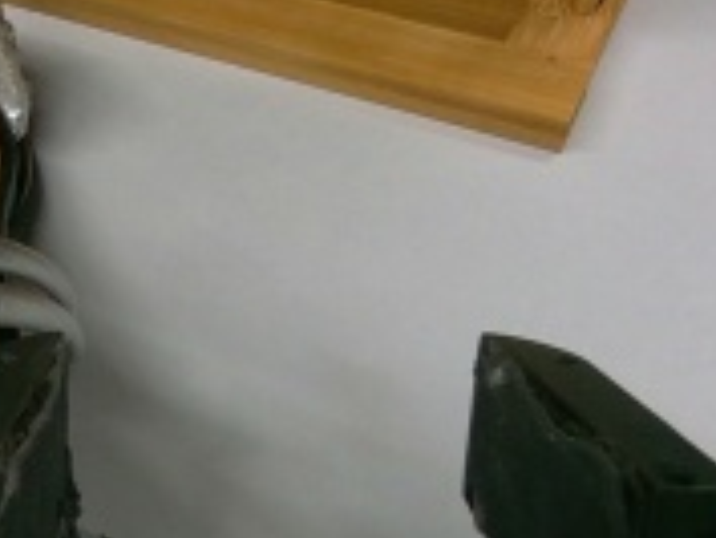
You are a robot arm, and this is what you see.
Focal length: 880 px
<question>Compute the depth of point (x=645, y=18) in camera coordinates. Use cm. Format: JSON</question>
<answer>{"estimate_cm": 23.7}</answer>
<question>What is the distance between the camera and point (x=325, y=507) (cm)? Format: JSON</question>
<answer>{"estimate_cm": 16.0}</answer>
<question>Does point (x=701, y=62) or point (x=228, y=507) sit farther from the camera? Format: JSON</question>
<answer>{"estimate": "point (x=701, y=62)"}</answer>
